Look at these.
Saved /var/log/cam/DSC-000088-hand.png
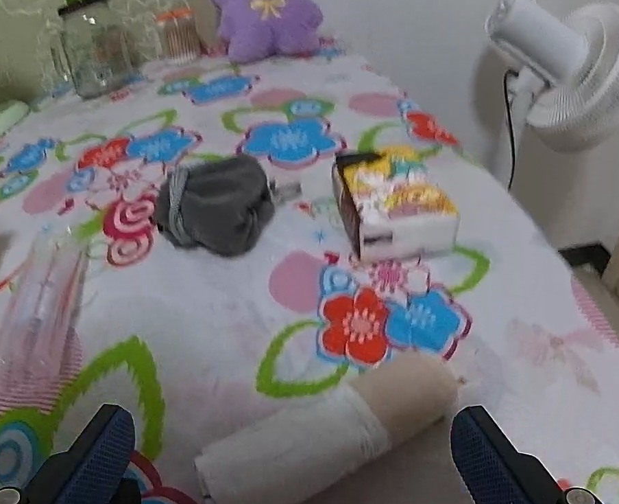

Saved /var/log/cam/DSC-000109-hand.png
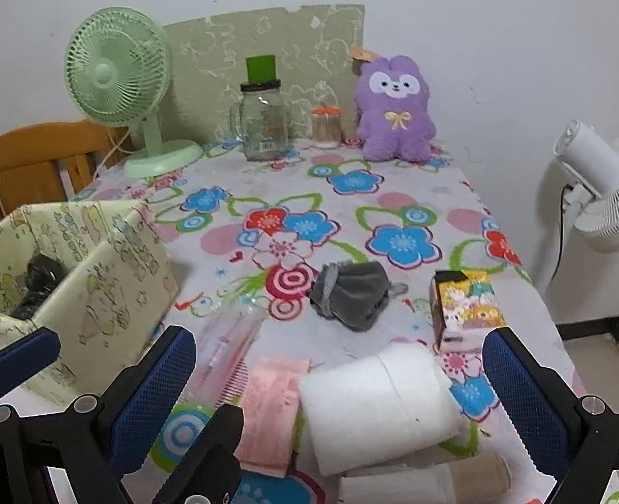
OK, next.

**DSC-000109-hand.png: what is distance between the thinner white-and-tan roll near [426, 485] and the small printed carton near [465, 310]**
Roughly 0.137 m.

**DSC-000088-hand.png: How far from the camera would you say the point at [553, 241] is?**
I'd estimate 1.088 m.

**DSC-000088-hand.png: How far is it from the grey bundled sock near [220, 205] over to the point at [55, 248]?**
Just about 0.119 m.

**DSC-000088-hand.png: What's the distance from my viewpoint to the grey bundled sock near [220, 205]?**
0.200 m, roughly.

